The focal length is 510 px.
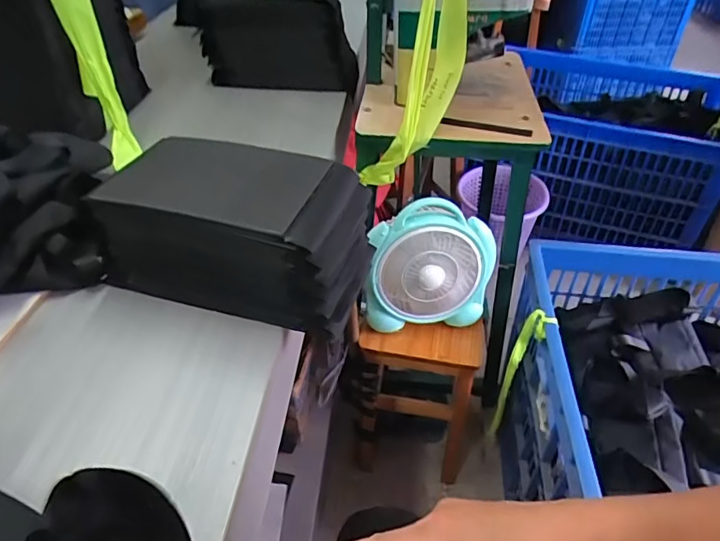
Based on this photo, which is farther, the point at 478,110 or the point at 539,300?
the point at 539,300

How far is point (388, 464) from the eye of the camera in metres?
1.153

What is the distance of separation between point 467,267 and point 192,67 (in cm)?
67.2

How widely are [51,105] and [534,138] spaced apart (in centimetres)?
77.9

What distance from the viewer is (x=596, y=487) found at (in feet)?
2.221

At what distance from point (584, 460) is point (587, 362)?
271 millimetres

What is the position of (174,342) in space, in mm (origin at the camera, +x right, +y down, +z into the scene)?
(-190, 74, 529)

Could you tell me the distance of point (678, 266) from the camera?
105.1cm

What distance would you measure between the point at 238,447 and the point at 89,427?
143mm

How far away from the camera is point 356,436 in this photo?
1141 millimetres

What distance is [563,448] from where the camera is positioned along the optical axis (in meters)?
0.787

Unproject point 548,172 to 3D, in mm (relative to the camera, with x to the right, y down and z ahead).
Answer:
(595, -309, 1626)

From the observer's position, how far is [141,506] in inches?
13.42

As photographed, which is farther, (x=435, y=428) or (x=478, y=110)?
(x=435, y=428)

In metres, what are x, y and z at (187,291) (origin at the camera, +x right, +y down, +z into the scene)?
(-0.193, 0.023, 0.576)

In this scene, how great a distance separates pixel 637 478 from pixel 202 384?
2.201 feet

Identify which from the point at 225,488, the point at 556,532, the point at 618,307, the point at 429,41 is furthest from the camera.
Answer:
the point at 618,307

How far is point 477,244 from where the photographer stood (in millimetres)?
893

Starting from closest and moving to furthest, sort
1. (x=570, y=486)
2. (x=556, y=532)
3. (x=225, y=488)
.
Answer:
(x=556, y=532), (x=225, y=488), (x=570, y=486)

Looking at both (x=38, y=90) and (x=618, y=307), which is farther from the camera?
(x=618, y=307)

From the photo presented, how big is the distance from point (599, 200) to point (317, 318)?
1.369m

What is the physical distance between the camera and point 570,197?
64.75 inches

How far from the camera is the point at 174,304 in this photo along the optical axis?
0.579 m
